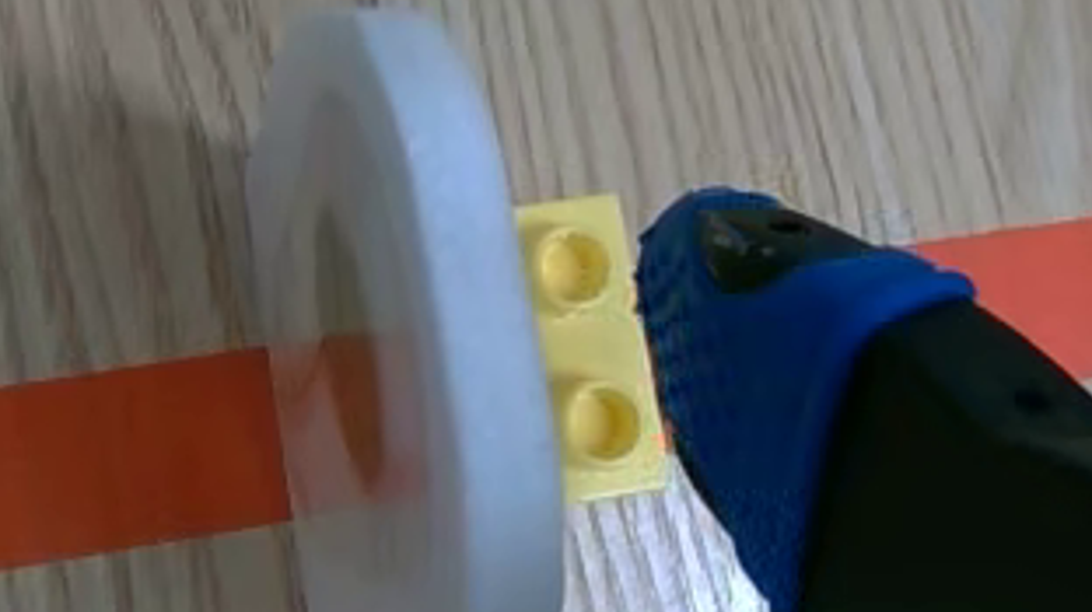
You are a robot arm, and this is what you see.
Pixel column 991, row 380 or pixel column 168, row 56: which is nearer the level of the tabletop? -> Pixel column 168, row 56 is lower.
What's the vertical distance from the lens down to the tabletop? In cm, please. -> The camera is at 16.0 centimetres.
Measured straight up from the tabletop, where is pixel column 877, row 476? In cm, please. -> Its height is 6.9 centimetres.
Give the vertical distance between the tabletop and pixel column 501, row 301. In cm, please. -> It's 7.7 centimetres up.
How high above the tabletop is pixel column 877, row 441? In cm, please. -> Its height is 7.0 centimetres.
